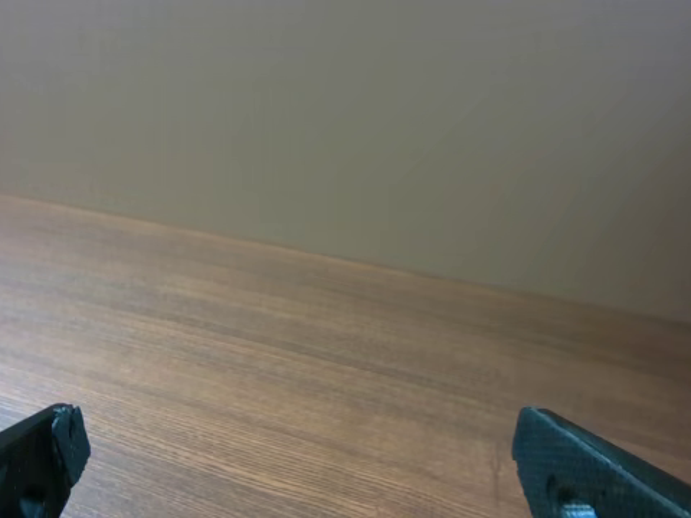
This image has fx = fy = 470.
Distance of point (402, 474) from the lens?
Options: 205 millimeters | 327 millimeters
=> 327 millimeters
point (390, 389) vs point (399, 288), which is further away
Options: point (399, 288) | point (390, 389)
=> point (399, 288)
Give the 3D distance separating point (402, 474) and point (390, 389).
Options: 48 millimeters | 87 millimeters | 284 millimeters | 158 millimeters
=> 87 millimeters
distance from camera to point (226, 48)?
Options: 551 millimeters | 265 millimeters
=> 551 millimeters
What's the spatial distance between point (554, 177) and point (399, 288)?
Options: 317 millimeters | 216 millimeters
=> 216 millimeters
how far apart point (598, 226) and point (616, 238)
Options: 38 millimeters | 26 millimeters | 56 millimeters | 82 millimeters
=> 26 millimeters
